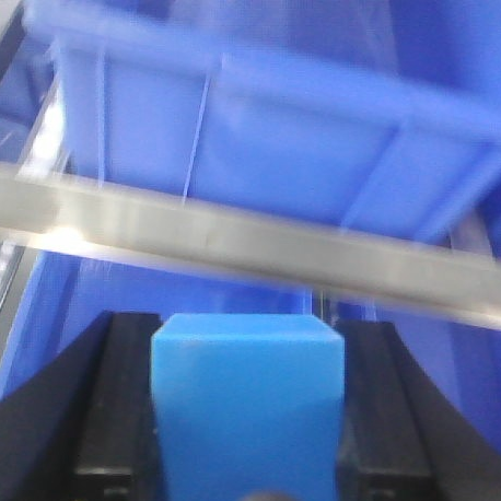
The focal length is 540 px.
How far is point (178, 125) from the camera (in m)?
0.374
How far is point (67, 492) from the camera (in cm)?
7.5
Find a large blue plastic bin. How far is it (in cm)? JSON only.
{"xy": [381, 131], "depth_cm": 36.2}
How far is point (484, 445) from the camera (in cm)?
7.8
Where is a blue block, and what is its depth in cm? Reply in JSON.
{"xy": [247, 387], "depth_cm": 9.7}
